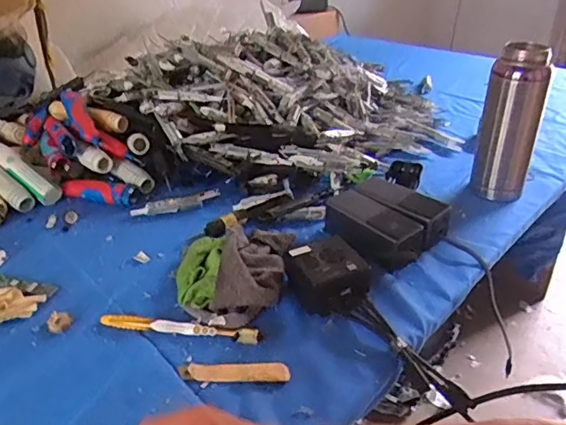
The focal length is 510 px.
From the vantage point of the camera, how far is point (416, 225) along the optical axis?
62.9 centimetres

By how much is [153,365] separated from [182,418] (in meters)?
0.17

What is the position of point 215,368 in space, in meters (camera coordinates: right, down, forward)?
(-0.067, 0.155, 0.508)

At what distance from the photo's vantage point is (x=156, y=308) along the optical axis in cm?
58.5

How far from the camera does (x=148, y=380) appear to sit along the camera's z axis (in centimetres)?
49.8

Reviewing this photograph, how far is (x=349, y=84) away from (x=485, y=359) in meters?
0.79

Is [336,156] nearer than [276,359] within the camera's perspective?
No

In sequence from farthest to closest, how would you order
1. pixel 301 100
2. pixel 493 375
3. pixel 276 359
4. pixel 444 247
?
pixel 493 375, pixel 301 100, pixel 444 247, pixel 276 359

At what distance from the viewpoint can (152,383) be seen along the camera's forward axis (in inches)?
19.52

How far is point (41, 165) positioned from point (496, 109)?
0.72 m

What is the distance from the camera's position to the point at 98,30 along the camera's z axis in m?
1.35

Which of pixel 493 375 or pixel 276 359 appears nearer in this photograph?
pixel 276 359

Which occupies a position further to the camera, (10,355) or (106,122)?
(106,122)

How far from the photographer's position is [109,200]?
30.73 inches

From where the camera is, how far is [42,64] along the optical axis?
3.346ft

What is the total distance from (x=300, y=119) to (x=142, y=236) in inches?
13.54

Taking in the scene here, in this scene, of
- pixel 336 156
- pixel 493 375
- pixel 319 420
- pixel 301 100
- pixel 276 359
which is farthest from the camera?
pixel 493 375

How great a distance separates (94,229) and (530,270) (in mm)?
1158

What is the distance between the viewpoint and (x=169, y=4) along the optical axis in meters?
1.52

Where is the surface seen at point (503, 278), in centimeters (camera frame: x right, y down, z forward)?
(60.0, 17.9, 140.7)

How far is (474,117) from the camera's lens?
40.35 inches

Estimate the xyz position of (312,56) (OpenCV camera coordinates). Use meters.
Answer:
(0.058, -0.309, 1.022)

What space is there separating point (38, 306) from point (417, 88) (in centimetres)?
89.9
